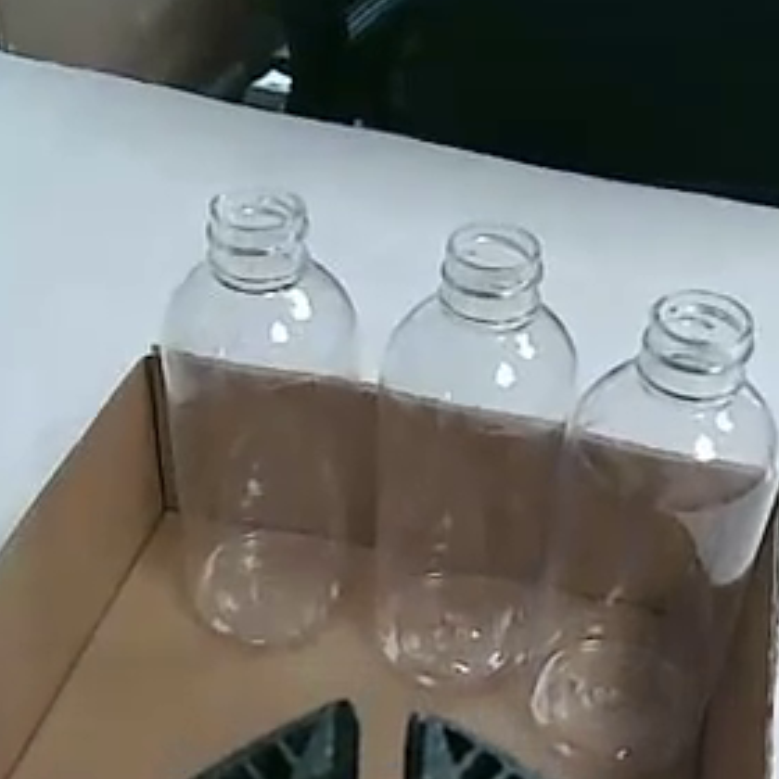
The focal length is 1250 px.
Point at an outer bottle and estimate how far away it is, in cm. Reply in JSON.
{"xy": [666, 502], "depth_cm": 24.0}
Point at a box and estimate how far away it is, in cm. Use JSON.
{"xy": [70, 696], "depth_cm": 29.9}
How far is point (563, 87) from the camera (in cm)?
61.6
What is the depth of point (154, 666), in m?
0.307
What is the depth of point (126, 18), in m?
1.342
